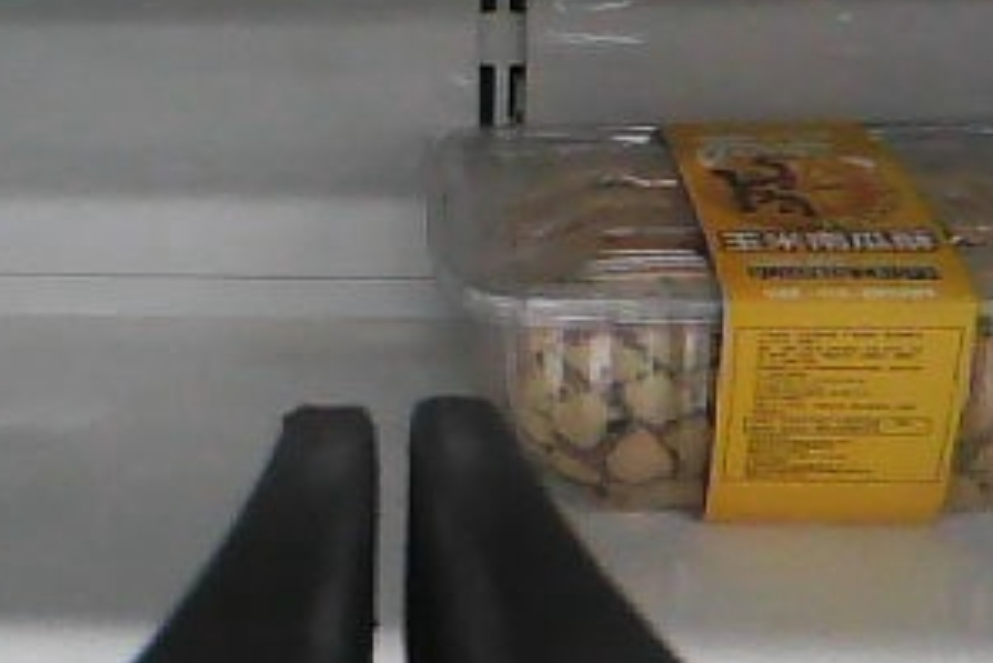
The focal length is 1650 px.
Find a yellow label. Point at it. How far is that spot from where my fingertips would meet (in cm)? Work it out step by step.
Where the fingertips would meet: pixel (387, 526), depth ≈ 12.0 cm
Yellow label: pixel (814, 318), depth ≈ 48.2 cm
Forward = object depth - fingertip depth = 48.2 - 12.0 = 36.2 cm
Right of the fingertips ≈ 12.5 cm
Down from the fingertips ≈ 2.9 cm
Straight-line distance = √(forward² + right² + down²) = √(36.2² + 12.5² + 2.9²) = 38.4 cm
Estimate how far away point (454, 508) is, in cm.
9.8
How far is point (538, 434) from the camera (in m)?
0.529
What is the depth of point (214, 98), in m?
0.643
